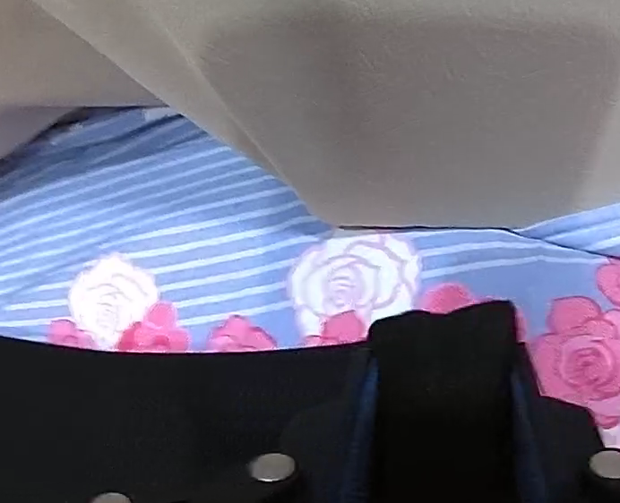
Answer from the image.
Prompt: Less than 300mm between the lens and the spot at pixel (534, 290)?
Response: yep

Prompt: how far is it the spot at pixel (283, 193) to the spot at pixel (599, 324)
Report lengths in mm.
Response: roughly 101mm

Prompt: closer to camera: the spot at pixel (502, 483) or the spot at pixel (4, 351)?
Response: the spot at pixel (502, 483)

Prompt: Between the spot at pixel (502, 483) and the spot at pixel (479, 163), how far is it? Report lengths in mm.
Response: roughly 72mm

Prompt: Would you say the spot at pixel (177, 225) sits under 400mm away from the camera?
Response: yep

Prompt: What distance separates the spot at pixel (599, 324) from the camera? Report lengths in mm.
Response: roughly 117mm

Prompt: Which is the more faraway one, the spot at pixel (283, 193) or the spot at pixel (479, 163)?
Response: the spot at pixel (283, 193)

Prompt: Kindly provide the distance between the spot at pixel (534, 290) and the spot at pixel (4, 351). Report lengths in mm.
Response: roughly 188mm

